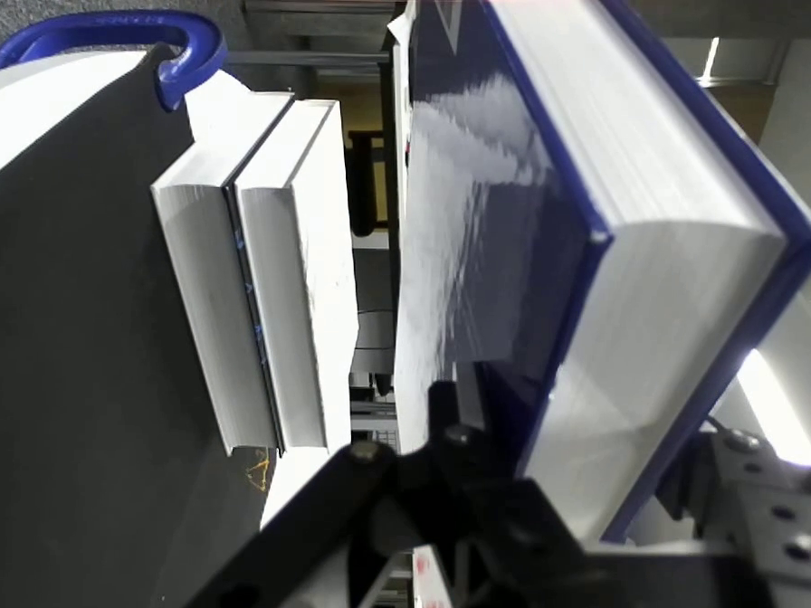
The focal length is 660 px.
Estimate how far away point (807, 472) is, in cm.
12.3
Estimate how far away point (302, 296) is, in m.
0.421
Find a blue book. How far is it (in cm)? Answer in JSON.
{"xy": [615, 242], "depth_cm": 9.1}
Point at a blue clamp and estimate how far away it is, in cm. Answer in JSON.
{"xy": [96, 28], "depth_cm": 42.6}
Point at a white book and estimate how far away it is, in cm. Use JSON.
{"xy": [289, 184], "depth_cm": 38.6}
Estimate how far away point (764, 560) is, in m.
0.087
